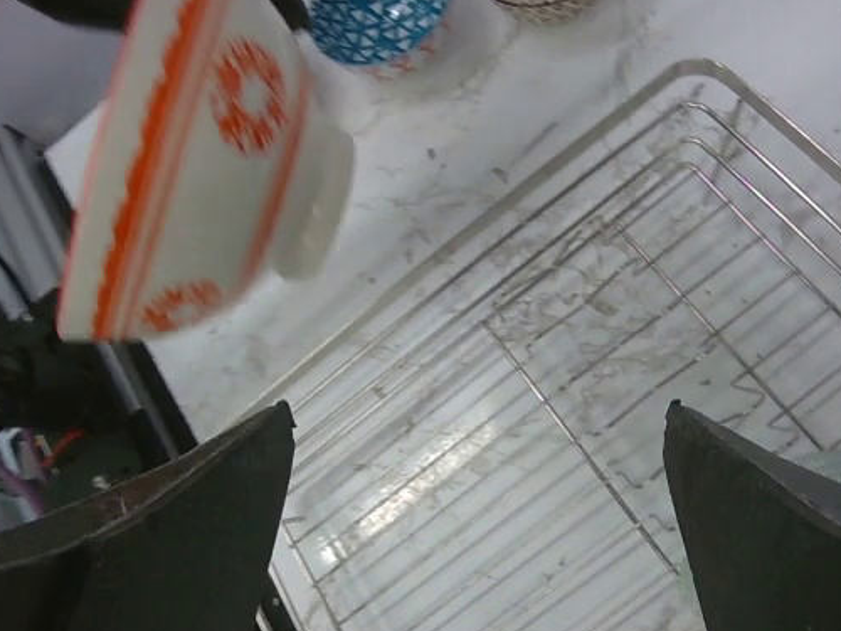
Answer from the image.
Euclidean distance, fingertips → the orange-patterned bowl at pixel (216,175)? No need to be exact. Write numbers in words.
Eighty-three millimetres
